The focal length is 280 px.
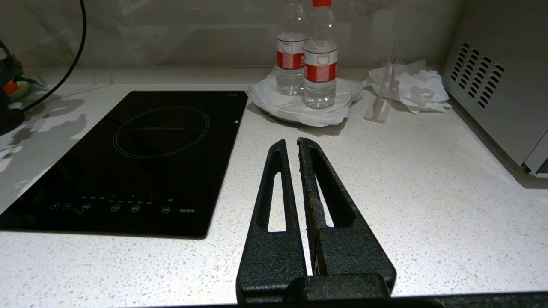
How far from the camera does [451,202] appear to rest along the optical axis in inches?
15.79

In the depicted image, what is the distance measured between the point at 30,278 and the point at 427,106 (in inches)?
28.23

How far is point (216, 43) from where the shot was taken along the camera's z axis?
0.69m

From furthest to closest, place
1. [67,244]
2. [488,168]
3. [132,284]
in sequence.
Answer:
1. [488,168]
2. [67,244]
3. [132,284]

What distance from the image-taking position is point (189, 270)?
0.33 metres

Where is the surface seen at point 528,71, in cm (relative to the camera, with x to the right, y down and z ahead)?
(37.6, -12.3, 40.9)

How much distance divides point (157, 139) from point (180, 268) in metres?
0.29

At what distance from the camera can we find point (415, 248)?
344mm

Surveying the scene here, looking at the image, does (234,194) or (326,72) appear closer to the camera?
(234,194)

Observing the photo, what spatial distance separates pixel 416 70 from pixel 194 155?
55.3 cm

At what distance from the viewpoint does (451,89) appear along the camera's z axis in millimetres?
604

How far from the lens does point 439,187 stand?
426 mm

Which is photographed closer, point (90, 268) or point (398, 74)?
point (90, 268)

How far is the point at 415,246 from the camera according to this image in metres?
0.35

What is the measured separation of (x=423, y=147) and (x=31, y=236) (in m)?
0.63

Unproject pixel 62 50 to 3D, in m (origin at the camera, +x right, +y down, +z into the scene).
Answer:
(-0.561, -0.274, 0.725)

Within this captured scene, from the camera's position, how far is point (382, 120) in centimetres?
56.9

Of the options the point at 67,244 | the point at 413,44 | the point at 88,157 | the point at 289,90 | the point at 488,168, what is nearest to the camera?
the point at 67,244

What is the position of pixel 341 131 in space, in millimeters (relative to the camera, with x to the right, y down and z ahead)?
(131, -45, 546)

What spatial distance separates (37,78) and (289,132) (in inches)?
28.29

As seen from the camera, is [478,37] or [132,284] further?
[478,37]

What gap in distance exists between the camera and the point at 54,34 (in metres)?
0.70

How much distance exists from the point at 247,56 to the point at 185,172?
0.38 meters
